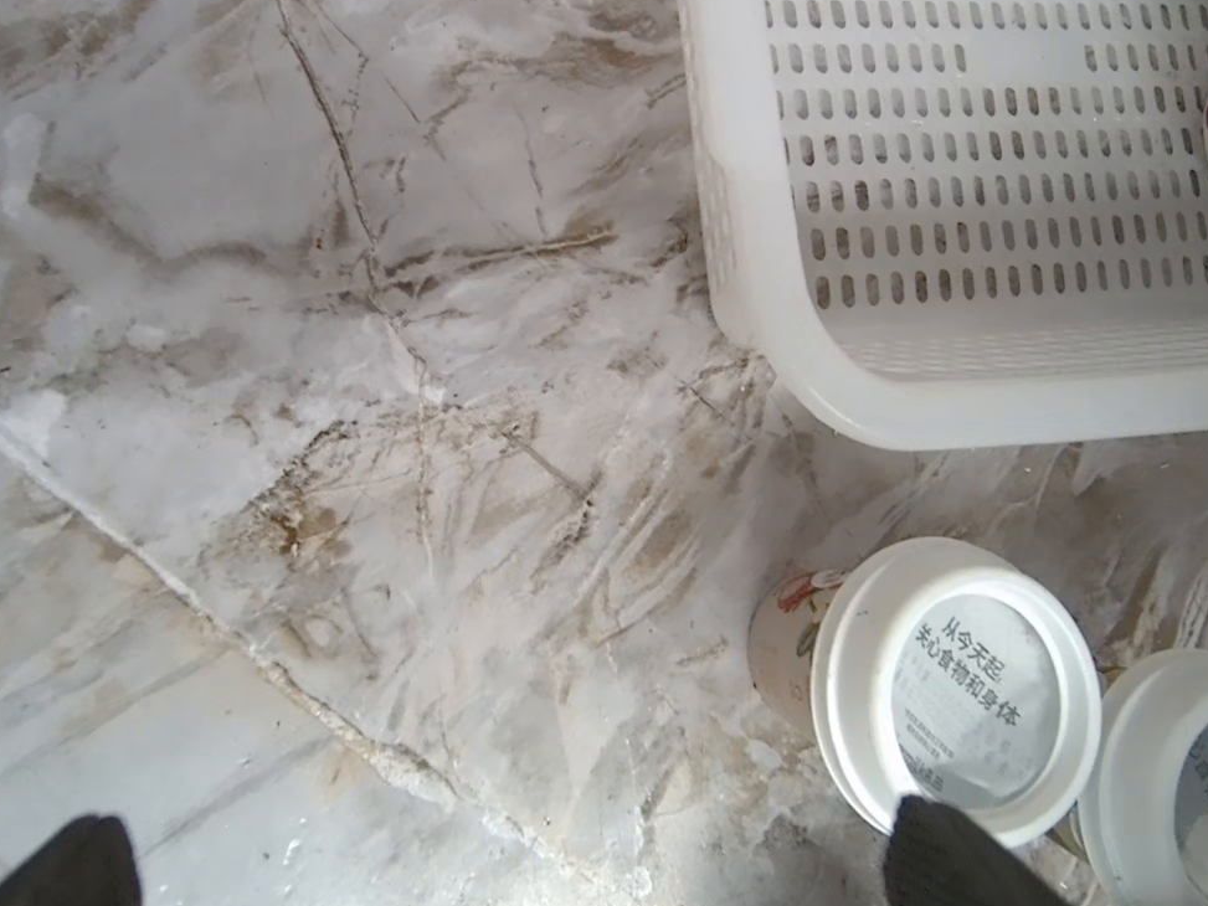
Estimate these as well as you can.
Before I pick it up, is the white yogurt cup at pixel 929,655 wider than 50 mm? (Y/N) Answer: Y
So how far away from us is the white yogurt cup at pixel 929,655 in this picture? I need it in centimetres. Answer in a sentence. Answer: The distance from the camera to the white yogurt cup at pixel 929,655 is 20.5 cm.
